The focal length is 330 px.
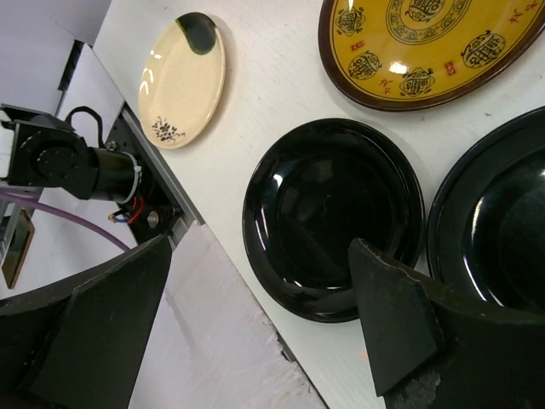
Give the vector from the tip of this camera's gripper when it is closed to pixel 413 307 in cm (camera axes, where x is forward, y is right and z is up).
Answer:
(-6.5, 4.2, -0.8)

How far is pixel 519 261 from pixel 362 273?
4.47 inches

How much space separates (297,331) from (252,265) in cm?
6.5

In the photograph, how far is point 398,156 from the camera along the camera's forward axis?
214 millimetres

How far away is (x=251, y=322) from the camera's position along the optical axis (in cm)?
30.4

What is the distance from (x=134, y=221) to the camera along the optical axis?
1.383 feet

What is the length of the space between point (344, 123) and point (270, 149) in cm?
6.7

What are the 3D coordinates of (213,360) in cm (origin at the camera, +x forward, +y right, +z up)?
(33.2, -5.9, -15.0)

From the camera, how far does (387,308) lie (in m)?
0.102

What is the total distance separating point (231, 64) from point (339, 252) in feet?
0.744

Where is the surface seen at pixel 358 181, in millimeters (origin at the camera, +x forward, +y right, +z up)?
(241, 62, 21)

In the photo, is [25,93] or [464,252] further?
[25,93]

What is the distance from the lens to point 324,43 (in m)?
0.258

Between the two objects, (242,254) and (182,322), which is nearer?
(242,254)

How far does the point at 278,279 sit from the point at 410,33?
0.672 ft

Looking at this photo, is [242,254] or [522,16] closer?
[522,16]

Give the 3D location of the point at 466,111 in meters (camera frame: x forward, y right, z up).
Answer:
(0.209, 0.123, 0.062)

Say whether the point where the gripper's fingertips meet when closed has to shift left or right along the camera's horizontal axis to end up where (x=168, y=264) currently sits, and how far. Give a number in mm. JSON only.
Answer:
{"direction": "left", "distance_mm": 41}

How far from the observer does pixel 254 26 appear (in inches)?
12.92

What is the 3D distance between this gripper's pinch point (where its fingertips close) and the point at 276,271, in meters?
0.127

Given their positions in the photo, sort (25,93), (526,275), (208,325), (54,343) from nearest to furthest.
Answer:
(54,343) → (526,275) → (208,325) → (25,93)

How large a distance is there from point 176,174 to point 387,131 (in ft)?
0.804

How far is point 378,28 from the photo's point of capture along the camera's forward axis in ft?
0.803

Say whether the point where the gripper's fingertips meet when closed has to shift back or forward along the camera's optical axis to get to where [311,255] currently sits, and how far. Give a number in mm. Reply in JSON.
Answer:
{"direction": "forward", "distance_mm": 112}

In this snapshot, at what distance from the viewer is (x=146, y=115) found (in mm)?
414

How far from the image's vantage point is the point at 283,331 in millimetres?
283

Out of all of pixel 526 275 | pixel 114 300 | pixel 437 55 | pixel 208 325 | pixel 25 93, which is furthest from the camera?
pixel 25 93
